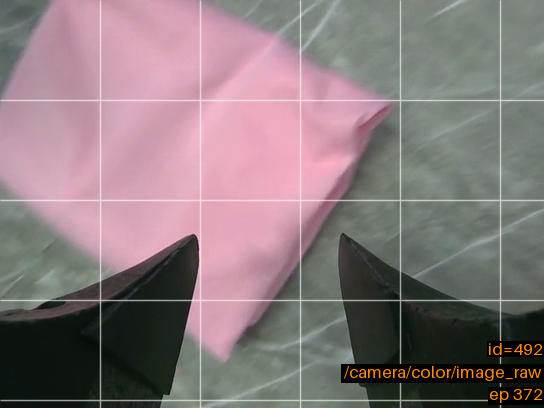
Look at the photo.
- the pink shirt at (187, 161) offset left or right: left: 6.2 cm
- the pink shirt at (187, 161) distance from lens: 24.3 cm
